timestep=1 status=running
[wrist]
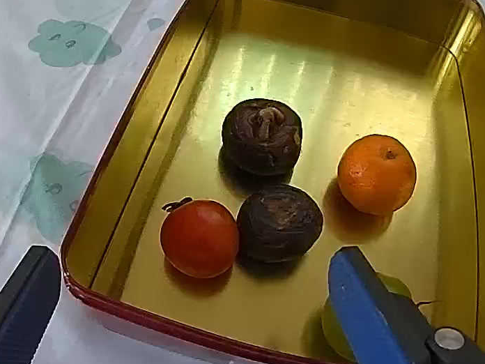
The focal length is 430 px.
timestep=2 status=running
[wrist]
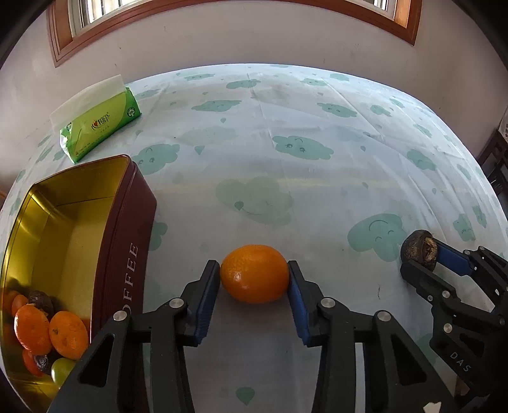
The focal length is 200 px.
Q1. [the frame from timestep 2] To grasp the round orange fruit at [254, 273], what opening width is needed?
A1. 3.9 centimetres

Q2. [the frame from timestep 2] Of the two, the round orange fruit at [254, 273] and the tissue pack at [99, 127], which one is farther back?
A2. the tissue pack

